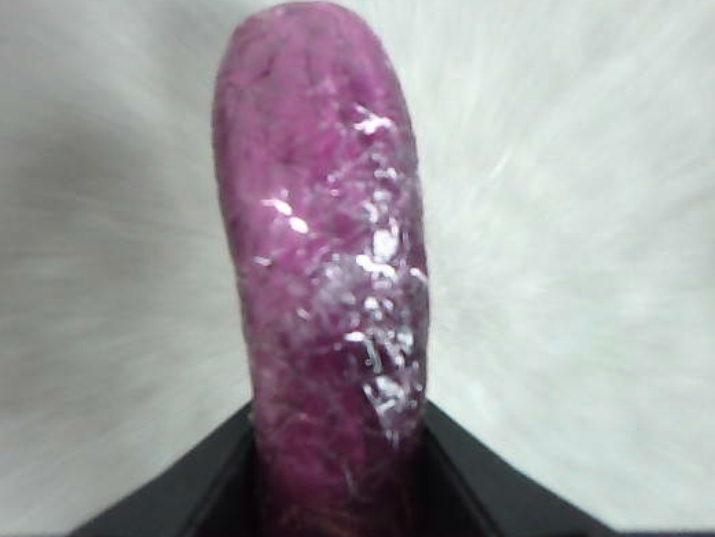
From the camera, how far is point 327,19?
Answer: approximately 3.6 inches
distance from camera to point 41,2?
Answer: approximately 7.1 inches
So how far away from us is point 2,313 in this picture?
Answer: approximately 6.9 inches
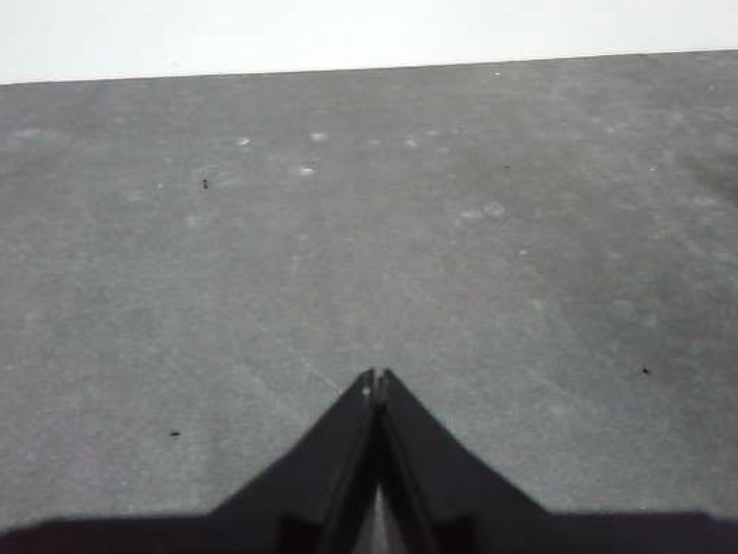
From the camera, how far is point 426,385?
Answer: approximately 11.8 inches
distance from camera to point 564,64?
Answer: approximately 29.1 inches
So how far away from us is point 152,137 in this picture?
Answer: approximately 21.8 inches
